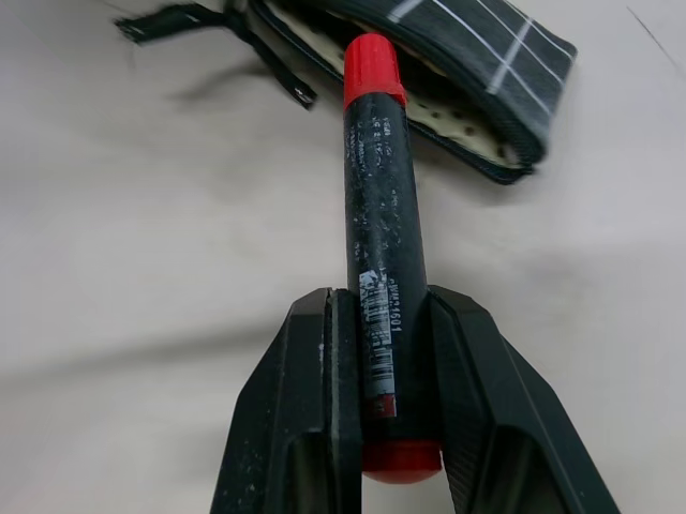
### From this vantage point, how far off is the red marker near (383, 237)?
9 cm

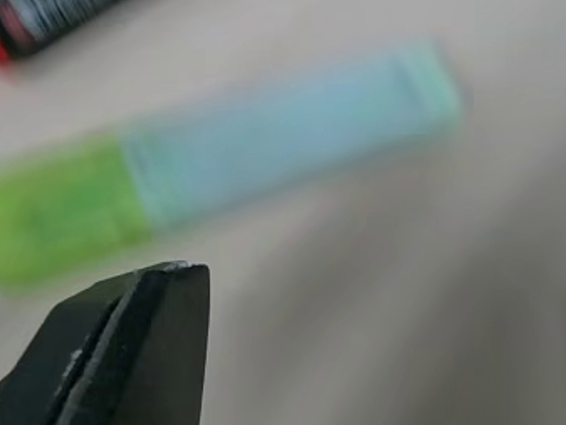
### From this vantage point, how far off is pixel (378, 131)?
15 cm

